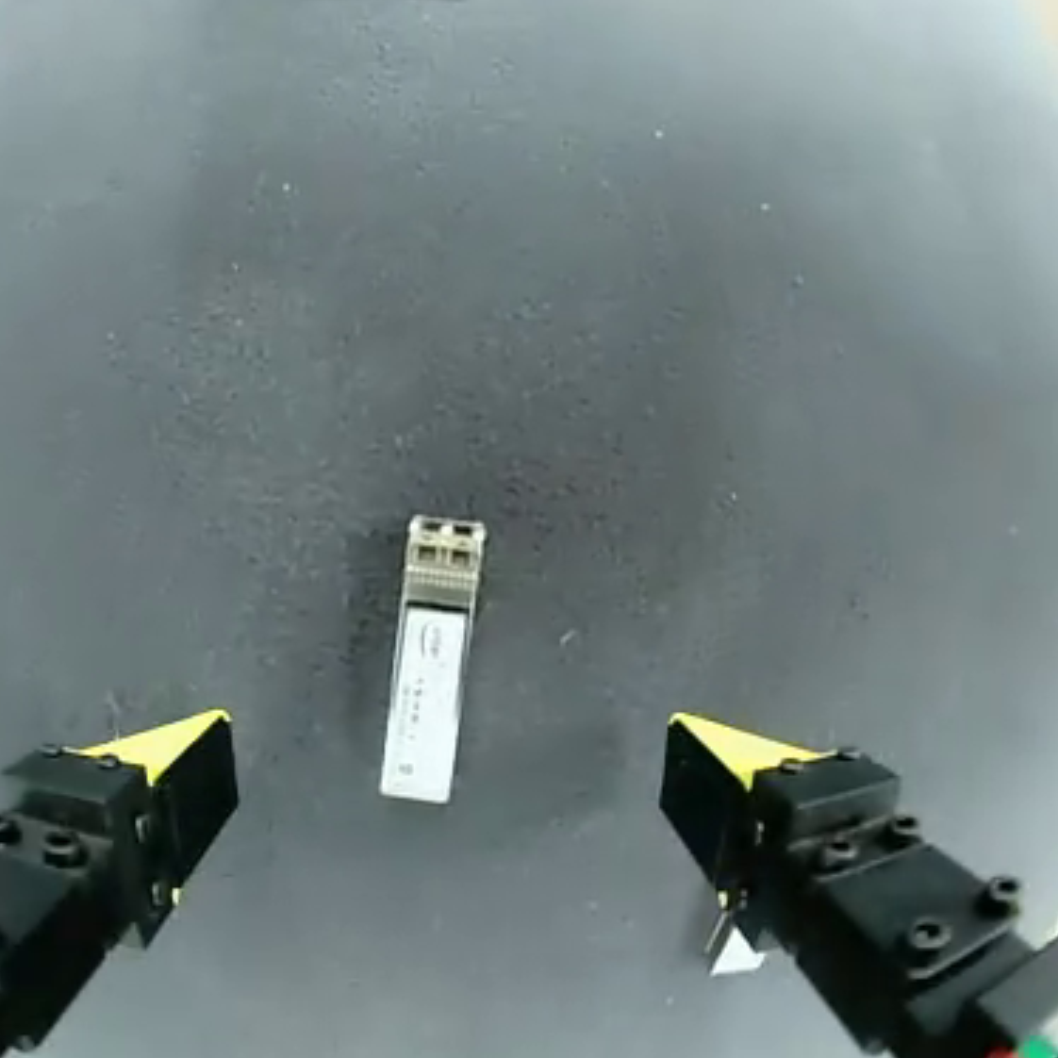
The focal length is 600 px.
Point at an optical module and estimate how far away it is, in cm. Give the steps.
Pixel: (425, 666)
Edges: (393, 655), (466, 663)
Span in pixels = √((466 - 393)² + (663 - 655)²) = 73 px
Actual span ≈ 1.4 cm
Depth = focal length × actual span / span in pixels = 600 × 1.4 / 73 = 11.5 cm
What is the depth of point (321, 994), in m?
0.107
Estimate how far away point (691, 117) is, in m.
0.123
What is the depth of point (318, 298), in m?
0.121
